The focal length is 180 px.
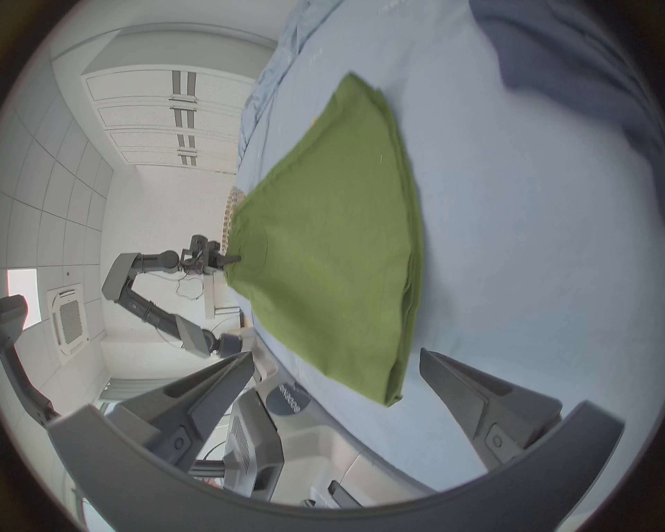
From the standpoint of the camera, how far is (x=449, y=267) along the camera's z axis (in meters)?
0.101

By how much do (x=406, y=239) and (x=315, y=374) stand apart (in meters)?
0.216

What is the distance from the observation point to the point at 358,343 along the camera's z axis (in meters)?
0.141

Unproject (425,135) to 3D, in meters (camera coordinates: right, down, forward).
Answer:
(0.070, -0.098, 0.107)

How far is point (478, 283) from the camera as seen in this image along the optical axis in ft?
0.282

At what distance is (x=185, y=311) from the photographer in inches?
111.73

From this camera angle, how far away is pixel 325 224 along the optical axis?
0.186 metres

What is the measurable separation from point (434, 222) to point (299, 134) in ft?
1.007

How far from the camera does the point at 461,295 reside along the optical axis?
0.309 ft

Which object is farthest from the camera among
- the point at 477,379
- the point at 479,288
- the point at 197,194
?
the point at 197,194

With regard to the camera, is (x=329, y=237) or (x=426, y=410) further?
(x=329, y=237)

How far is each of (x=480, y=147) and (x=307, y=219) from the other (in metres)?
0.184

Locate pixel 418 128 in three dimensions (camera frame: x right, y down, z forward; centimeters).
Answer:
(6.8, -10.8, 11.0)

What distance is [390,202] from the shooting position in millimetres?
129

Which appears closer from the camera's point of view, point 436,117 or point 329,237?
point 436,117

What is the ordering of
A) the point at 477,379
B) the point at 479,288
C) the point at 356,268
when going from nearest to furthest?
the point at 477,379 → the point at 479,288 → the point at 356,268

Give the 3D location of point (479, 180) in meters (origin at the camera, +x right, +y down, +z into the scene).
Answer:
(0.088, -0.051, 0.082)

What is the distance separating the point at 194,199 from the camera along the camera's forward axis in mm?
2701

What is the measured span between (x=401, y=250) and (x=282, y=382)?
318mm

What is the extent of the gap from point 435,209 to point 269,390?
1.177 feet

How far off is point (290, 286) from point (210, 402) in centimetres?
19.3

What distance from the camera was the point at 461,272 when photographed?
94mm

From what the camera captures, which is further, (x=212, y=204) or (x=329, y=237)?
(x=212, y=204)
